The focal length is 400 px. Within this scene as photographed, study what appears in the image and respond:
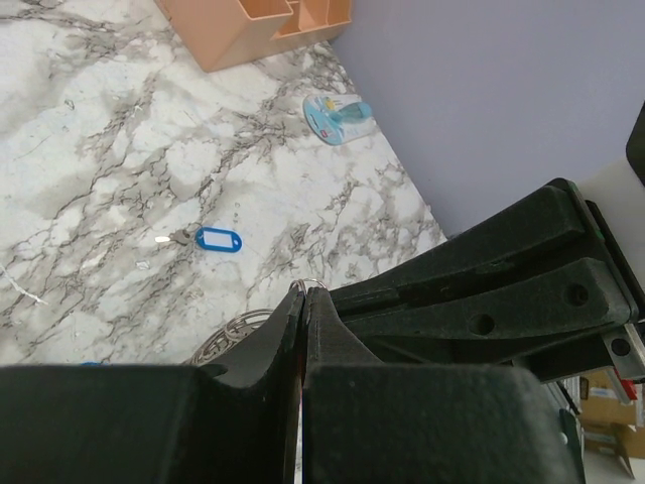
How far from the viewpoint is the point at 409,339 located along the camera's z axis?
0.161m

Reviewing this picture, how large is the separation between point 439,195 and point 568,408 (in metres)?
0.608

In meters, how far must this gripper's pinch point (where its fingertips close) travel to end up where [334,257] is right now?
0.344

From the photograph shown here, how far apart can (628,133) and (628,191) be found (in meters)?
0.538

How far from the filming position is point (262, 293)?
397 millimetres

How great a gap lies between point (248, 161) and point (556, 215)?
1.160 ft

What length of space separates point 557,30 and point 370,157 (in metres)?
0.309

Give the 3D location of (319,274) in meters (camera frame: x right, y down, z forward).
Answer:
(-0.007, 0.032, 0.465)

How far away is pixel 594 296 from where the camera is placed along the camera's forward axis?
0.127 meters

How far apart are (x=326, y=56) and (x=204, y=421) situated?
26.85 inches

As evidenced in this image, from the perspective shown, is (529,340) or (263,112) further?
(263,112)

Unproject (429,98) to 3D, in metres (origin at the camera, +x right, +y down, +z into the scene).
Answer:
(0.174, -0.250, 0.661)

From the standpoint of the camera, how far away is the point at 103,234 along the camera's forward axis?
0.307 meters

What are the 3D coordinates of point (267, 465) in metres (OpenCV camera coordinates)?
(-0.009, 0.035, 0.063)

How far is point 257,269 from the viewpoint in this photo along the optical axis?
1.321ft

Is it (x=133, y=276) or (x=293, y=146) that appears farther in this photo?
(x=293, y=146)

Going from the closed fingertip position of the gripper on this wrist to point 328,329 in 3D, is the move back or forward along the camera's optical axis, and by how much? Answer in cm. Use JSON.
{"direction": "back", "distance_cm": 5.0}

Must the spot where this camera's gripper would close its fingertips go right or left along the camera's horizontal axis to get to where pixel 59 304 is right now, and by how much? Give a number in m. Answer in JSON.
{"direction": "left", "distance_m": 0.178}

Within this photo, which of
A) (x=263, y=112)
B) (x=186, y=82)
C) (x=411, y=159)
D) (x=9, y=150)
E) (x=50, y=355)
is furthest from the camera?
(x=411, y=159)

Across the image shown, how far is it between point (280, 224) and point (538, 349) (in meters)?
0.332

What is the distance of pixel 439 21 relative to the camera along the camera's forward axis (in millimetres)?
599

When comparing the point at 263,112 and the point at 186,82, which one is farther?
the point at 263,112

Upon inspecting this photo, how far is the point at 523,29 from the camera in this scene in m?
0.559

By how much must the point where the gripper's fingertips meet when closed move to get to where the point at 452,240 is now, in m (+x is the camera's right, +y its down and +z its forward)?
(0.059, -0.021, 0.015)

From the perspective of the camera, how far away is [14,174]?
27.7 cm

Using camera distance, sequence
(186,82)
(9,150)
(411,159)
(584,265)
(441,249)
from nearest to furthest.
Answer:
(584,265) < (441,249) < (9,150) < (186,82) < (411,159)

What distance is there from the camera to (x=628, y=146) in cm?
14.5
